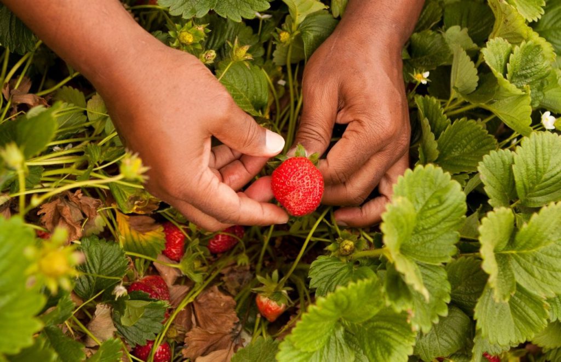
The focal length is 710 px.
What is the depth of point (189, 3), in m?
0.522
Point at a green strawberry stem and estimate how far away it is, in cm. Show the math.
Location: (303, 247)
Opposite edges: (280, 287), (327, 208)
Span in pixels = sqrt((327 - 280)^2 + (287 - 208)^2) = 92 px
Physical span: about 7.2 cm
Depth = focal length * physical span / span in pixels = 710 * 7.2 / 92 = 55.6 cm
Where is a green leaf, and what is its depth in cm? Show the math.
Location: (423, 222)
Opposite edges: (410, 283), (434, 167)
Span in pixels = sqrt((434 - 410)^2 + (283 - 167)^2) = 118 px
Physical span: about 7.8 cm
Depth = focal length * physical span / span in pixels = 710 * 7.8 / 118 = 46.9 cm
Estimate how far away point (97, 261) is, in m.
0.530
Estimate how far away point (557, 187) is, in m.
0.508
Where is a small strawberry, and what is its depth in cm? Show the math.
Location: (298, 184)
Opposite edges: (298, 145), (300, 216)
Span in pixels = sqrt((300 - 298)^2 + (216 - 145)^2) = 71 px
Physical span: about 4.9 cm
Depth = focal length * physical span / span in pixels = 710 * 4.9 / 71 = 49.0 cm
